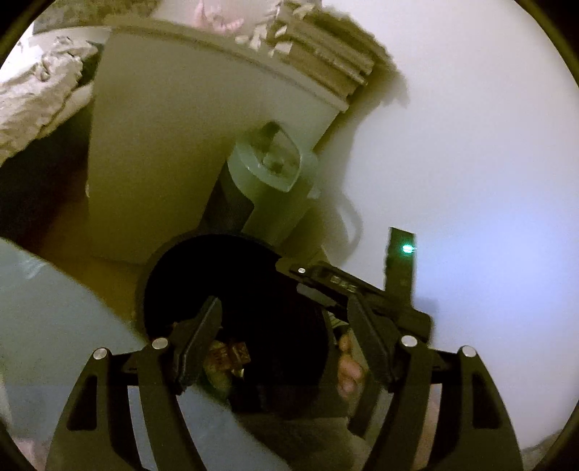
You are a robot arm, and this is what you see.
### Calculate the distance from pixel (102,180) to pixel (328,346). (in millimetres) A rough figure will do.
602mm.

### How far does pixel (328,346) lie from the point of view of this shot in millimetres? A rough figure will do.
285mm.

### How far is pixel (159,138) to pixel (349,91) in millimetres? A rough figure will do.
456mm.

### So how far away from us is pixel (413,125) in this picture in millimetres? A rough figure will do.
365mm.

### Tell me if pixel (159,138) is nearer to the camera than 300mm.
Nope.

### i need the depth for pixel (267,200)
(in millimetres) A rough figure will do.
369mm.

### From the viewpoint of this shot, is pixel (102,180) under 800mm away?
Yep.

